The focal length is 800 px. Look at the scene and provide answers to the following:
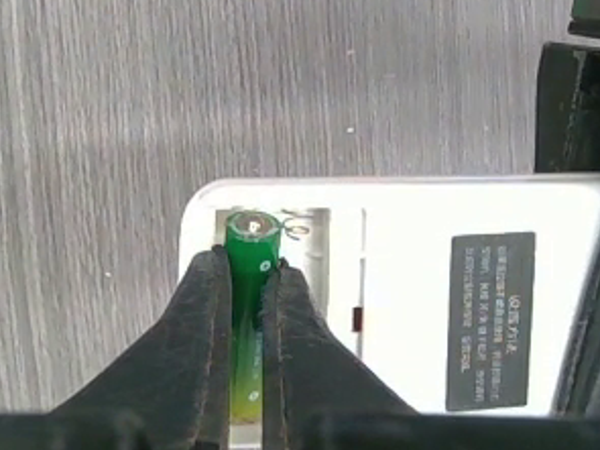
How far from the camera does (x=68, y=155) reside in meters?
0.301

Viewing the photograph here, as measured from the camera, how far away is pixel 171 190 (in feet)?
1.058

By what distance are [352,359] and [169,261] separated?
0.238 metres

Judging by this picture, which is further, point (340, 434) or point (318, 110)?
point (318, 110)

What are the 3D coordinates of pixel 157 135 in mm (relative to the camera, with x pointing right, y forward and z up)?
(-57, 317, 36)

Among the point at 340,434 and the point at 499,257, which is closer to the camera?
the point at 340,434

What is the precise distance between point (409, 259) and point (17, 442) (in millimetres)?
122

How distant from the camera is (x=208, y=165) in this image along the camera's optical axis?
0.328 meters

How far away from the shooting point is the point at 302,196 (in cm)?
14.7

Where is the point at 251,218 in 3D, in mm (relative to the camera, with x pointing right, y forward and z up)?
(-8, 132, 1)

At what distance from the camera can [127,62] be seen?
0.307 metres

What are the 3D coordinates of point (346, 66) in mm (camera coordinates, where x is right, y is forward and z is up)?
(21, 354, 71)

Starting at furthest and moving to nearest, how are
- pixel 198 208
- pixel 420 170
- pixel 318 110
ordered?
pixel 420 170 > pixel 318 110 > pixel 198 208

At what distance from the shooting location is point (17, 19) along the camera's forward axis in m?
0.286

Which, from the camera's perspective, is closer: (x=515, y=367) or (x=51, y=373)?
(x=515, y=367)

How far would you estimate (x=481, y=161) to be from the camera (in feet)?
1.297

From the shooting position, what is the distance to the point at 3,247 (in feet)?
0.963

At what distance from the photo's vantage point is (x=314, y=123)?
0.349 meters

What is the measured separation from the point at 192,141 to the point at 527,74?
0.599ft

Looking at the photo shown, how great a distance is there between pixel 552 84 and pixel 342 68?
17.8 centimetres

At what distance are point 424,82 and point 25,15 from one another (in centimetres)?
18.2

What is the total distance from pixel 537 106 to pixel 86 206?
0.183m

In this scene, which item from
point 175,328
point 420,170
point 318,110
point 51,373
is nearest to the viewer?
point 175,328
